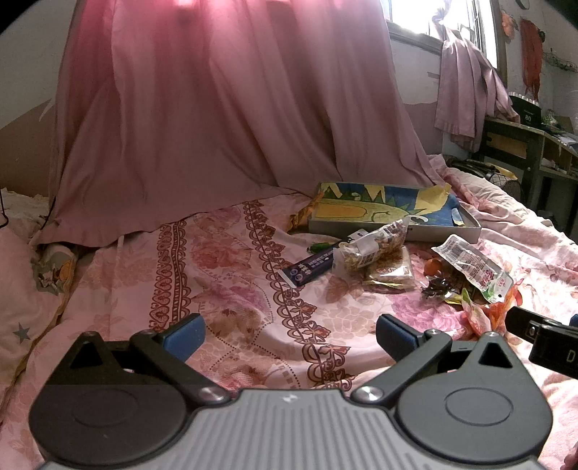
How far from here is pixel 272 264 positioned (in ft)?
1.407

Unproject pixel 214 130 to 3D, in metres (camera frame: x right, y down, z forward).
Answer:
(-0.207, -0.322, 0.643)

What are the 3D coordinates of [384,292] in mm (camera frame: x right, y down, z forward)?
(133, 59, 367)

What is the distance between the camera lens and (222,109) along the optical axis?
23.75 inches

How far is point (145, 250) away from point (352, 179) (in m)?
0.637

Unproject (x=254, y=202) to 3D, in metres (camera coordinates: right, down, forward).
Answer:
(-0.089, -0.115, 0.623)

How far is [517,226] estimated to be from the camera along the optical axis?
1.525ft

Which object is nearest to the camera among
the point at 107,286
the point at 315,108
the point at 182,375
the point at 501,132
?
the point at 182,375

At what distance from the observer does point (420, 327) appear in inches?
12.01

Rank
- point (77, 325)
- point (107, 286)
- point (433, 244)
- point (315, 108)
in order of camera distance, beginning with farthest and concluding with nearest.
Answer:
point (315, 108) → point (433, 244) → point (107, 286) → point (77, 325)

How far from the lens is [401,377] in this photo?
0.066 m

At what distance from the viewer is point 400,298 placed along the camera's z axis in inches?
13.73

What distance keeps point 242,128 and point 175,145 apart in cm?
18.2

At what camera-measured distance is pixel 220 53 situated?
0.489 meters

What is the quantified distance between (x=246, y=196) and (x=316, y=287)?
36.2 cm

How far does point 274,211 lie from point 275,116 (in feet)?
0.918

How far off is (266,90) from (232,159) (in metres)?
0.213

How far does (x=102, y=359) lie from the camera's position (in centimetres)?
6.5

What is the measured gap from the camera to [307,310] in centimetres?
34.4

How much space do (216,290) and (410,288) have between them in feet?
0.919

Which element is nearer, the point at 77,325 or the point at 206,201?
the point at 77,325

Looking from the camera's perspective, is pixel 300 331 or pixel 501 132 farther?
pixel 501 132

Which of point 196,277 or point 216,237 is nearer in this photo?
point 196,277
